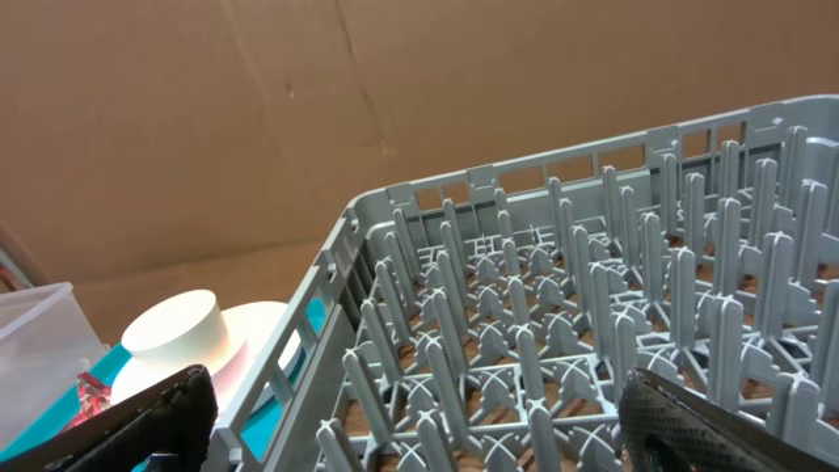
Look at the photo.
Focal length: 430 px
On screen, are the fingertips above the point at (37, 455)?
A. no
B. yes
B

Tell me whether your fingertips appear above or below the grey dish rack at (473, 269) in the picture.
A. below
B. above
A

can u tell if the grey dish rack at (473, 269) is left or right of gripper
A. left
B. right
B

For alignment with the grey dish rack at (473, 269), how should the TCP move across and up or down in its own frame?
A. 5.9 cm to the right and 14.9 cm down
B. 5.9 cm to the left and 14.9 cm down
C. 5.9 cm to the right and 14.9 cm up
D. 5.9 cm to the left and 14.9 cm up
A

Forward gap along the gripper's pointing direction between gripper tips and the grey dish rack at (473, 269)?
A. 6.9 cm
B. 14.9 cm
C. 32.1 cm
C

